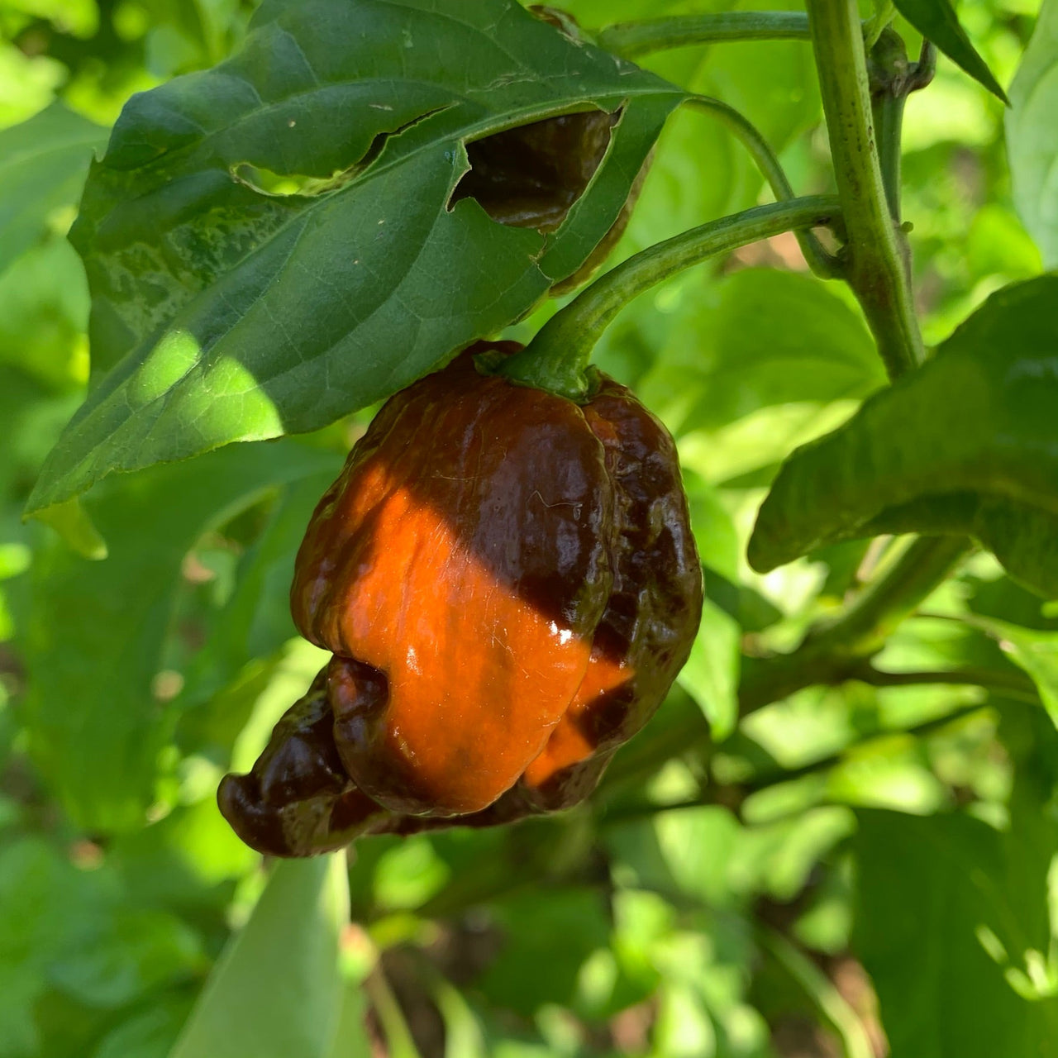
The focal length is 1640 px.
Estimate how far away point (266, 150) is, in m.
0.158
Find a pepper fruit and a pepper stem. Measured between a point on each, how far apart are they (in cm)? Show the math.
Pepper fruit: pixel (478, 614), depth: about 14.6 cm
Pepper stem: pixel (631, 280), depth: about 15.4 cm
Gap across the image: about 3.4 cm
Depth gap = 15.4 - 14.6 = 0.8 cm
Straight-line distance = sqrt(gap across the image^2 + depth gap^2) = sqrt(3.4^2 + 0.8^2) = 3.5 cm
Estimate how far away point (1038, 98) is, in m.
0.191
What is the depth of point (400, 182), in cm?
15.5
